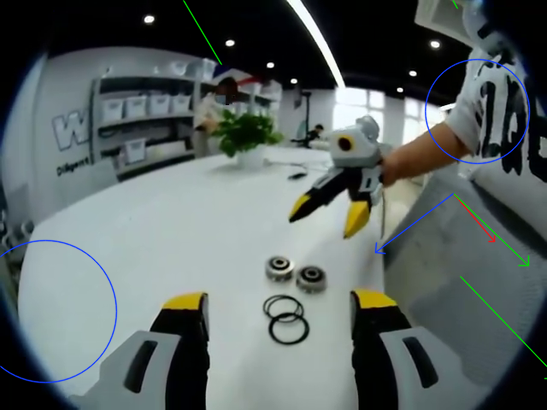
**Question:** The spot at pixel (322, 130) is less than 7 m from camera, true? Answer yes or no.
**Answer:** Yes.

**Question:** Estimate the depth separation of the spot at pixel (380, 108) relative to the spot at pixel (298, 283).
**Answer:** The spot at pixel (380, 108) is farther by 3.625 m.

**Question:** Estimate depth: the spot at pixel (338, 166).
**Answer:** 0.294 m or so.

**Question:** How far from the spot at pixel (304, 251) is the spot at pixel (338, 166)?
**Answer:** roughly 0.160 m

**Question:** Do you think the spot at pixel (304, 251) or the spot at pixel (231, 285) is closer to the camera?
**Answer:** The spot at pixel (231, 285), by the look of it.

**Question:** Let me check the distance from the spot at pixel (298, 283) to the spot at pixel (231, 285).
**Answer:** That's roughly 0.094 m.

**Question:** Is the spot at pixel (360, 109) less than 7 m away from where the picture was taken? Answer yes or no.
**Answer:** Yes.

